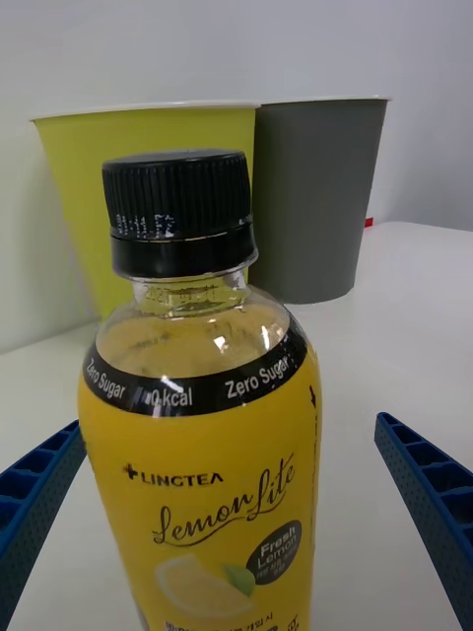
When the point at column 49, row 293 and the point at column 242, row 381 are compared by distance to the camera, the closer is the point at column 242, row 381.
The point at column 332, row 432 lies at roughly 11 inches from the camera.
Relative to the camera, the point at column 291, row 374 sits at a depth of 3 inches.
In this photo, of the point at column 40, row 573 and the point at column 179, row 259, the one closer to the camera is the point at column 179, row 259.
